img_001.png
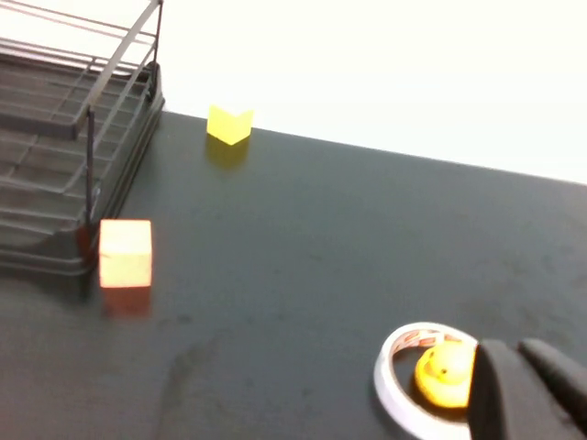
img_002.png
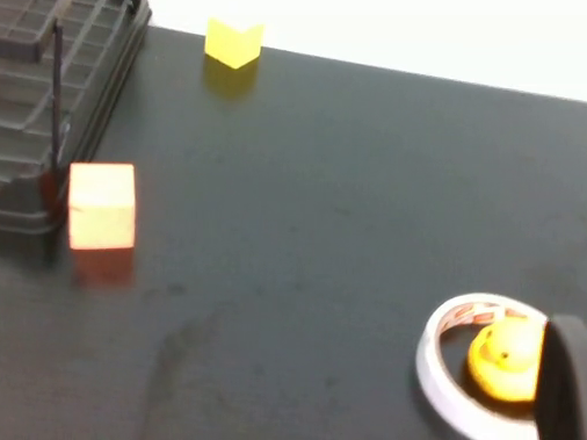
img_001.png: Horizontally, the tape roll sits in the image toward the right.
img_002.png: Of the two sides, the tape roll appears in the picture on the right.
